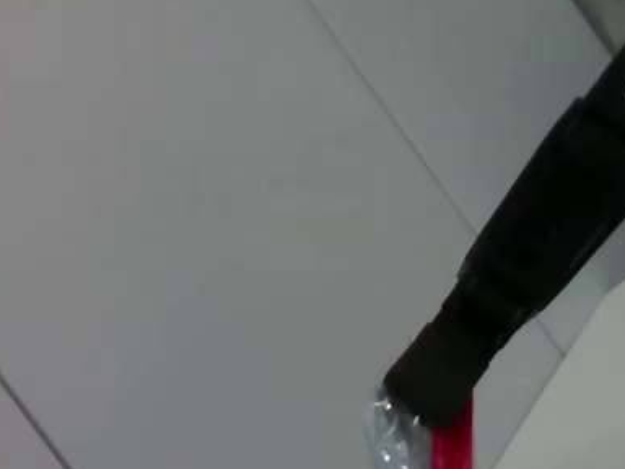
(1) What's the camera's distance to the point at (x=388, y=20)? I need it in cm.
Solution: 64.0 cm
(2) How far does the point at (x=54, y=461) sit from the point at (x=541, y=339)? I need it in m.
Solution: 0.342 m
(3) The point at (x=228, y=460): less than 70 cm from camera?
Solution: yes
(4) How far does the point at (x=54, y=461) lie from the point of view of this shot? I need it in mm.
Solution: 414 mm
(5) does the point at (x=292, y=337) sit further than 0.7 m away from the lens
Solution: no
